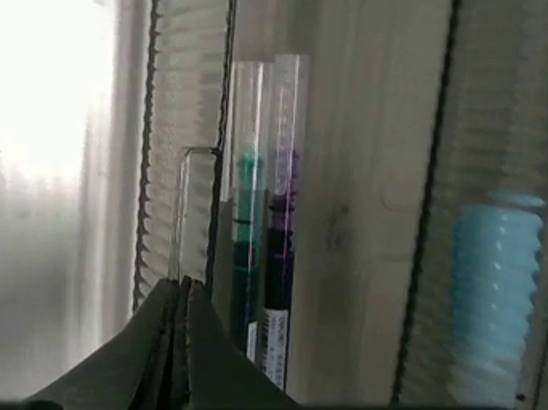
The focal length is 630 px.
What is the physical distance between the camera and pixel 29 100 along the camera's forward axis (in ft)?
0.570

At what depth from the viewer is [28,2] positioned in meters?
0.169

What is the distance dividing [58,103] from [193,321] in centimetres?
9.6

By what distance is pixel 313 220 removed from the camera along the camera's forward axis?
0.746ft

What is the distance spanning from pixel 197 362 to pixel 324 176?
14.1 centimetres

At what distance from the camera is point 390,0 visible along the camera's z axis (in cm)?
23.2

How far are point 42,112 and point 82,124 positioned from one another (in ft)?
0.040

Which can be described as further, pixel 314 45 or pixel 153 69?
pixel 314 45

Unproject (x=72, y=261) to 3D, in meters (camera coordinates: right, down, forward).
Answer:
(-0.062, 0.017, 0.188)

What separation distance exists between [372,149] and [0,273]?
5.34 inches

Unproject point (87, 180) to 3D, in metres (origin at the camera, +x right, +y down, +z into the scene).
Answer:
(-0.057, -0.008, 0.186)

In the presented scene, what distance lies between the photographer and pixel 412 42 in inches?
9.36

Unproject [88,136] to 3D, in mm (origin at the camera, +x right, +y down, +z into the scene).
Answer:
(-56, -20, 184)

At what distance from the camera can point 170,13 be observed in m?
0.181

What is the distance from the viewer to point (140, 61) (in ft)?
0.619

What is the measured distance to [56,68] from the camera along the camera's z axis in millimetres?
176

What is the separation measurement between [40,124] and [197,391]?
0.122m

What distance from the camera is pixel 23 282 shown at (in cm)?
18.1

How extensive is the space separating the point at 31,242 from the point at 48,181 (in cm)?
1.9

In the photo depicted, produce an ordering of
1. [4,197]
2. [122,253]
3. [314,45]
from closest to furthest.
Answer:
[4,197] → [122,253] → [314,45]

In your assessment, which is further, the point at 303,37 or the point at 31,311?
the point at 303,37

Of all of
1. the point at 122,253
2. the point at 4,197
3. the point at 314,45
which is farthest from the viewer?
the point at 314,45

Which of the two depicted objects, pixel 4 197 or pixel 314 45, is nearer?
pixel 4 197
